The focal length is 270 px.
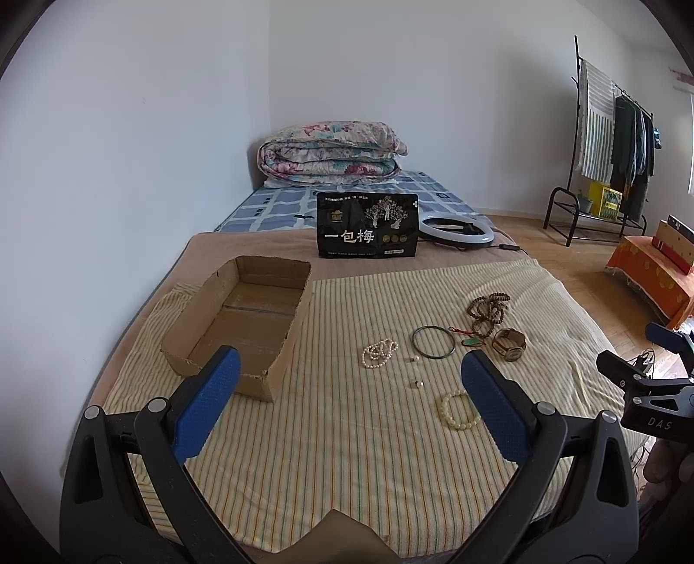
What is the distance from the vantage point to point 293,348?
1.245 ft

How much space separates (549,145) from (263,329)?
2.455 metres

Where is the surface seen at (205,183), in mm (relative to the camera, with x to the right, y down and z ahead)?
(-475, -304, 771)

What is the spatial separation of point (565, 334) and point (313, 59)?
6.082 feet

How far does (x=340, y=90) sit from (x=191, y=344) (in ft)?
5.501

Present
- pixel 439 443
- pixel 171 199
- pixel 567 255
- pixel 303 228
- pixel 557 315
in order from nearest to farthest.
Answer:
1. pixel 439 443
2. pixel 557 315
3. pixel 171 199
4. pixel 303 228
5. pixel 567 255

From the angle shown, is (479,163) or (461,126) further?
(479,163)

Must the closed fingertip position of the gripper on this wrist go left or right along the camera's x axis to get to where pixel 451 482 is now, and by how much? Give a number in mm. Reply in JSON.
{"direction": "right", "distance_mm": 113}

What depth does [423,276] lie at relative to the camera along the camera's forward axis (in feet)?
1.810

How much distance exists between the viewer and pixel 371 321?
438 millimetres

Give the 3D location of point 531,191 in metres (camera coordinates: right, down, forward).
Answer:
(1.560, -0.694, 1.800)

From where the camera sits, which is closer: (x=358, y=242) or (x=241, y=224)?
(x=358, y=242)

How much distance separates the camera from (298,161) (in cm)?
122.0

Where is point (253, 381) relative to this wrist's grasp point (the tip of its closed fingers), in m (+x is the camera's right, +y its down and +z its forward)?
(-0.107, 0.088, 0.143)

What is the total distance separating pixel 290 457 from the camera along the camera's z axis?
0.804 feet

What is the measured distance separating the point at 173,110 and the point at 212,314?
57.4 cm

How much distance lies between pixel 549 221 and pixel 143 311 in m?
2.685

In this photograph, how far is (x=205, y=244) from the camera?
673mm

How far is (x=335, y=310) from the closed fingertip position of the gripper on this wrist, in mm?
335

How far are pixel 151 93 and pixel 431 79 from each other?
1.671 meters

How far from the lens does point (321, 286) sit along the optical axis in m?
0.524

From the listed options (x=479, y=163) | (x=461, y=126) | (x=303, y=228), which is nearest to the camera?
(x=303, y=228)

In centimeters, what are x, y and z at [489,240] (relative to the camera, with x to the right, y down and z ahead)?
(39.7, -9.4, 67.0)

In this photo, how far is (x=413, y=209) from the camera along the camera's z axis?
0.597 metres

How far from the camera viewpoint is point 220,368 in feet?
0.295

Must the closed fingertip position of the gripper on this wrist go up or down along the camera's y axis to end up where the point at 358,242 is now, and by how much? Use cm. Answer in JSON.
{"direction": "up", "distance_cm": 10.7}
